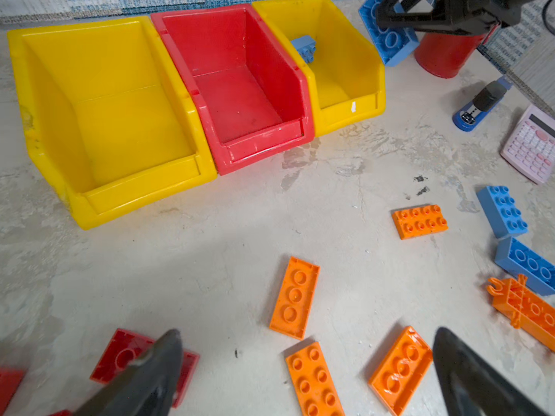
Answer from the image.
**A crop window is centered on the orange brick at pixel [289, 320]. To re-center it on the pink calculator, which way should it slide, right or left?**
right

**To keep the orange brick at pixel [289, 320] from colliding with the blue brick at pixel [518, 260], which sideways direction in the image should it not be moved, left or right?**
right

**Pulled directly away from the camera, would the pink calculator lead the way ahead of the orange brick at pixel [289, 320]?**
yes

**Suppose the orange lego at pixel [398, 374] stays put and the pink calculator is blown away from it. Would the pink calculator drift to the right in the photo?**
yes

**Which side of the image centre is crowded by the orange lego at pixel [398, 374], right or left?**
right

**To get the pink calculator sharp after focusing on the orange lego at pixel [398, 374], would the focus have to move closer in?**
no

